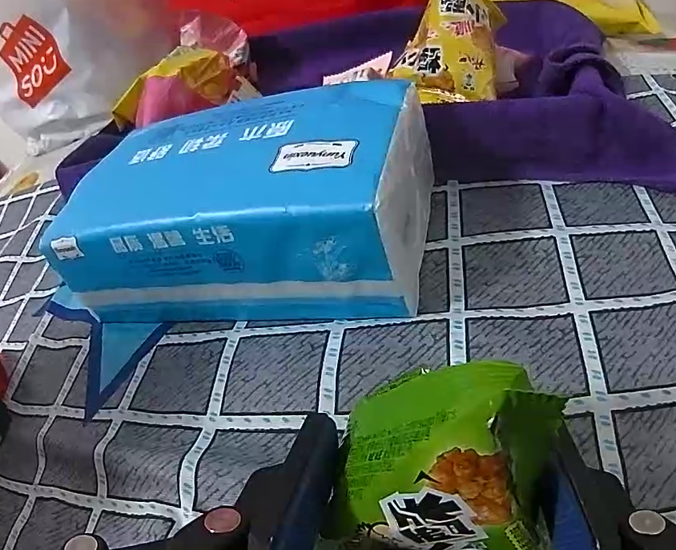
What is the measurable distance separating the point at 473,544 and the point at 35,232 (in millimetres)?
357

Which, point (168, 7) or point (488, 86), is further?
point (168, 7)

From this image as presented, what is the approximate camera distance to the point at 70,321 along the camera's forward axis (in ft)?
0.754

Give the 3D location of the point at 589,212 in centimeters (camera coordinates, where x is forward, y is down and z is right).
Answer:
(18.2, -2.7, 10.2)

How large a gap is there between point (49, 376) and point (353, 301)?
0.156 metres

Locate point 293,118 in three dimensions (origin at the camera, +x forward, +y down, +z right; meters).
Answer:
(0.174, -0.057, -0.018)

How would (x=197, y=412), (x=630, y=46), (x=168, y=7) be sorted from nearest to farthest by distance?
1. (x=197, y=412)
2. (x=630, y=46)
3. (x=168, y=7)

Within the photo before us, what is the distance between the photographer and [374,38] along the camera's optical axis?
0.367m

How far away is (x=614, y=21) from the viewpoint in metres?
0.309

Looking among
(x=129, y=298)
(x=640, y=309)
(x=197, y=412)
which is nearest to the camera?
(x=640, y=309)

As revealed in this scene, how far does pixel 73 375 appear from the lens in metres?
0.201

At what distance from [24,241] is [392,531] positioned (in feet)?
1.125

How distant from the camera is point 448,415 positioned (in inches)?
3.36

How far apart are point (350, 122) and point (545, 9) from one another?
0.820ft

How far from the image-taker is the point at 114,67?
0.425m

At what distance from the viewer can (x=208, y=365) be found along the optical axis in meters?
0.181

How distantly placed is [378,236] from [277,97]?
93mm

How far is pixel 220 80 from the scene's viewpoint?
0.294 meters

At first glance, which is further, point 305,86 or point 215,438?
point 305,86

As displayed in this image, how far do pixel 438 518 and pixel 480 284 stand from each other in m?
0.105

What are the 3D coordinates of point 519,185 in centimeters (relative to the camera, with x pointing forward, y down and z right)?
(20.6, -4.1, 7.9)

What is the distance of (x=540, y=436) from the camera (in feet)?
0.294

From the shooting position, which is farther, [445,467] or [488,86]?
[488,86]
